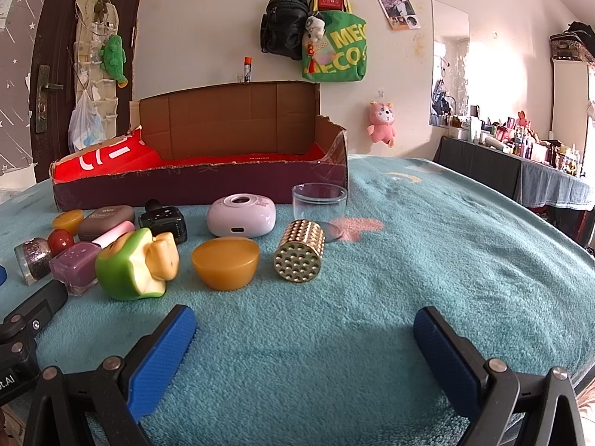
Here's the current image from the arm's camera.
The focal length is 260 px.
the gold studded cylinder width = 23 millimetres
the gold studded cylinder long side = 36 millimetres
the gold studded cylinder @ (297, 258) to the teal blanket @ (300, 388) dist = 67 millimetres
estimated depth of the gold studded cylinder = 134 millimetres
